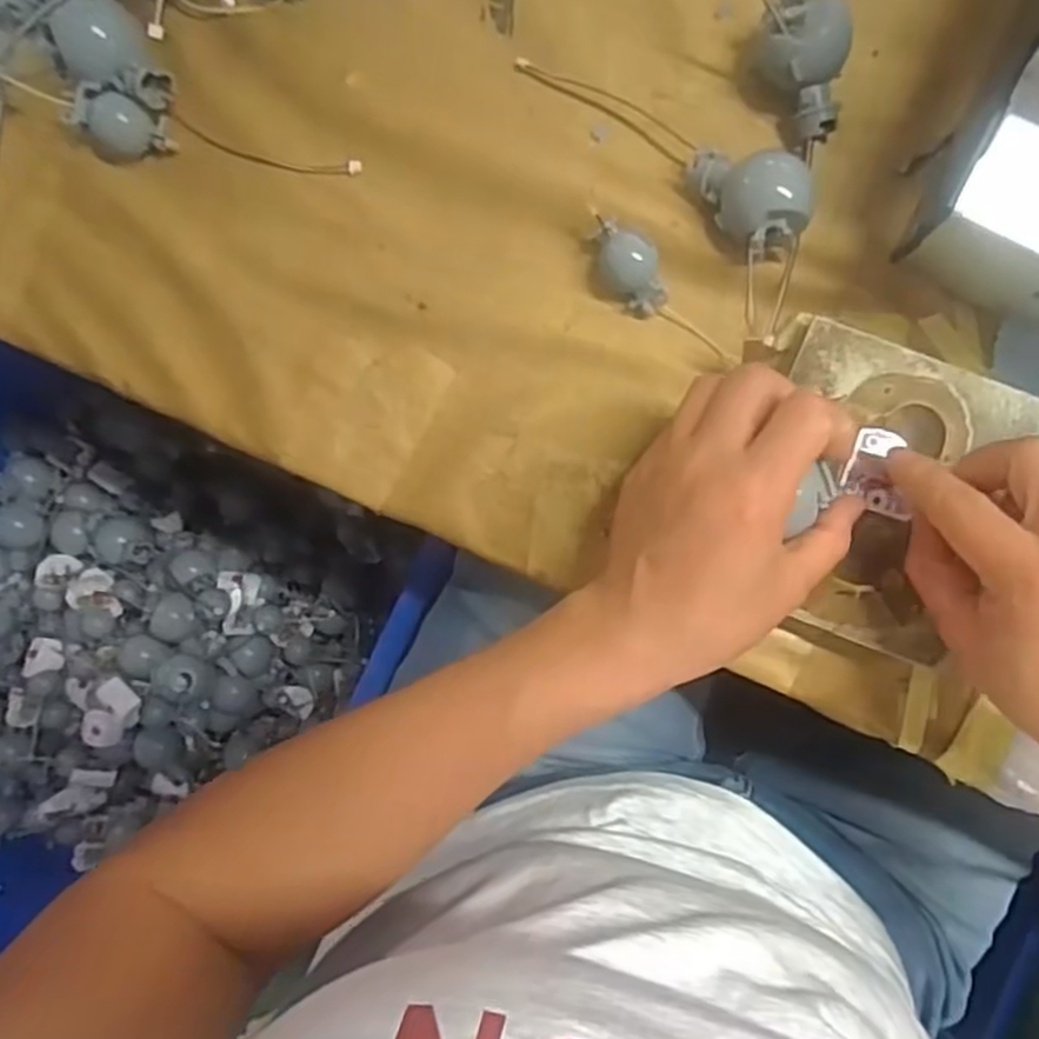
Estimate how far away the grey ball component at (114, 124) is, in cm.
36.5
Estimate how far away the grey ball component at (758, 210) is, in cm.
35.0
